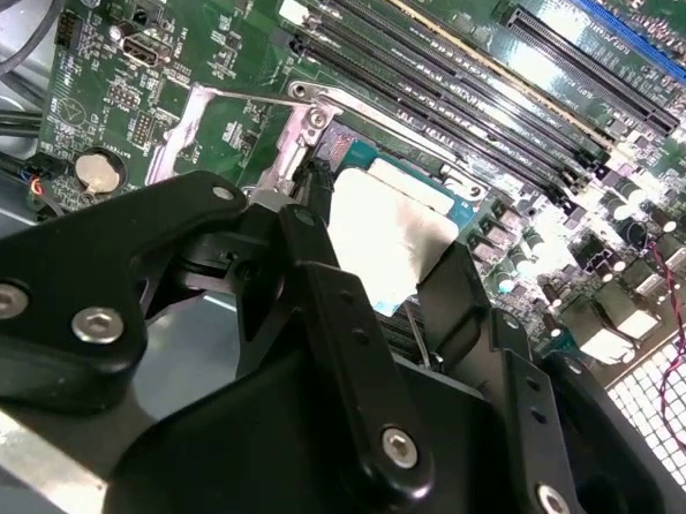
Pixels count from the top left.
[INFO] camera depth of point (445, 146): 21cm
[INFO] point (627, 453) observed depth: 9cm
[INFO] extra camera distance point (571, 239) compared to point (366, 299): 14cm
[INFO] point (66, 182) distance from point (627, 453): 25cm
